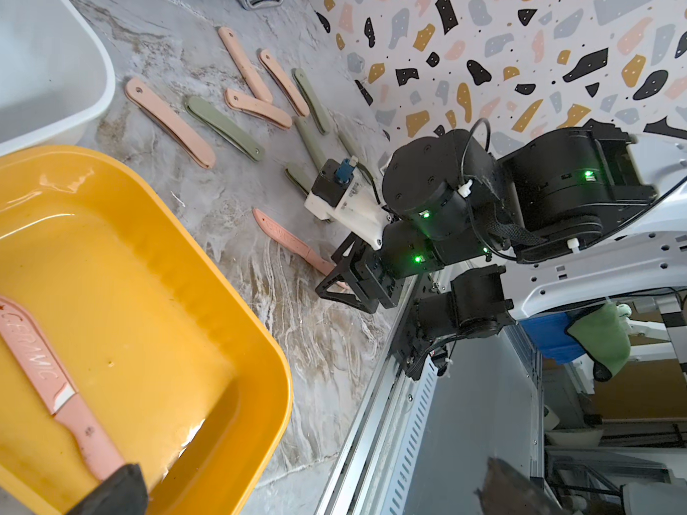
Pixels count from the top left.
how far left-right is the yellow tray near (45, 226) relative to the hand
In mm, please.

193 mm left

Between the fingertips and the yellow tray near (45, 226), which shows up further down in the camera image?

the fingertips

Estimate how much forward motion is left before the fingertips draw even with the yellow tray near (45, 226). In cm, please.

17.5 cm

